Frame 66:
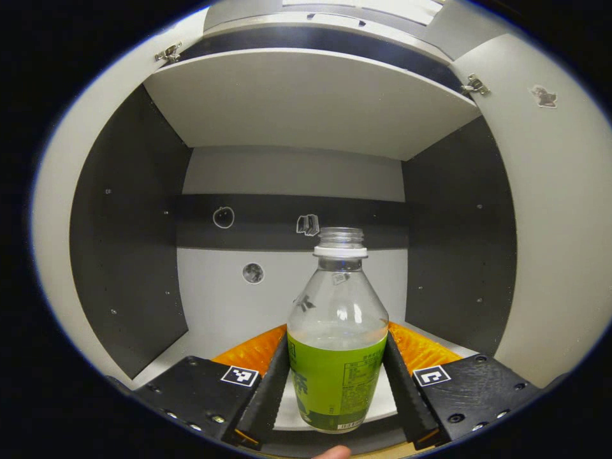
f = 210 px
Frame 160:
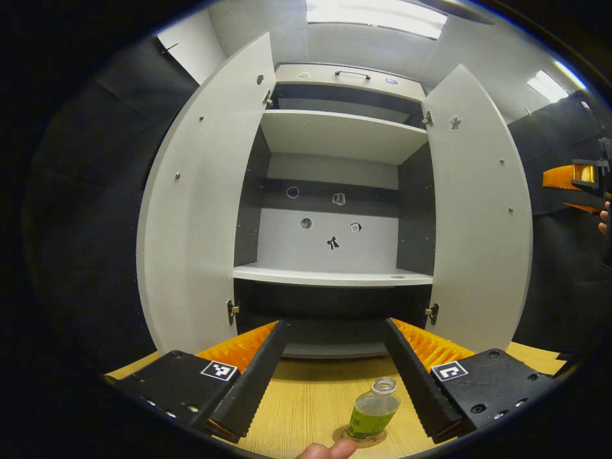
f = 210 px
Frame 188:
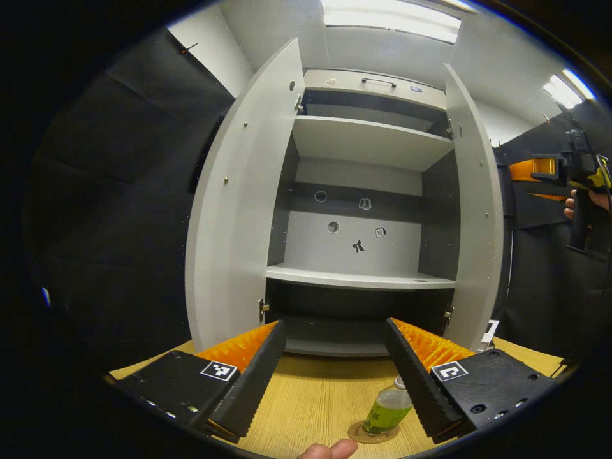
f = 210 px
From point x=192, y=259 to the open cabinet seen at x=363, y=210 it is 63.0 centimeters.
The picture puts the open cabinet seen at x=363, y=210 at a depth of 71.1 centimeters.
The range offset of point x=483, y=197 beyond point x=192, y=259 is 13.4 centimeters.
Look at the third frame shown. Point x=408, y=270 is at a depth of 69.0 centimeters.
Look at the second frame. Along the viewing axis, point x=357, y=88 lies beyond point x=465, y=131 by 18.8 centimeters.
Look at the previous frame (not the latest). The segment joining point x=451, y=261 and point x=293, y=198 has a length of 53.3 centimeters.
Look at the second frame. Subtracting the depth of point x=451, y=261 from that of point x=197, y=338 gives -13.8 centimeters.
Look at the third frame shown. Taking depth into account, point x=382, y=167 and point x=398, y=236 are 30.1 centimeters apart.
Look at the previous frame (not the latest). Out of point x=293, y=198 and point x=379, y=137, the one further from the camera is point x=293, y=198.
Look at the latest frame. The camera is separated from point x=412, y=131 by 46.7 centimeters.
